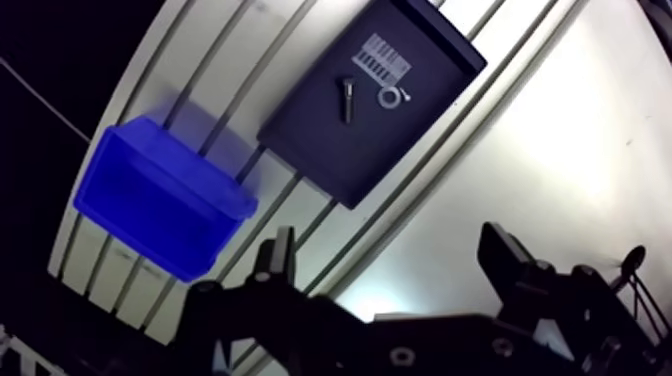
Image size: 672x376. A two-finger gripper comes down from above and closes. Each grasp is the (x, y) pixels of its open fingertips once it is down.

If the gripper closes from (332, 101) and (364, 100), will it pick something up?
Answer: Yes

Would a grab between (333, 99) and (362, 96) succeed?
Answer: Yes

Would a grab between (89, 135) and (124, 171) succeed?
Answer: Yes

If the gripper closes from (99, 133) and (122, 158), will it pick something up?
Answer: Yes

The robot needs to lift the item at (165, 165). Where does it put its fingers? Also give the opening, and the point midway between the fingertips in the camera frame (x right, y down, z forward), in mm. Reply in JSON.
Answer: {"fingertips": [[159, 174], [184, 138]], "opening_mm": 48, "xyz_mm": [-146, -34, 351]}

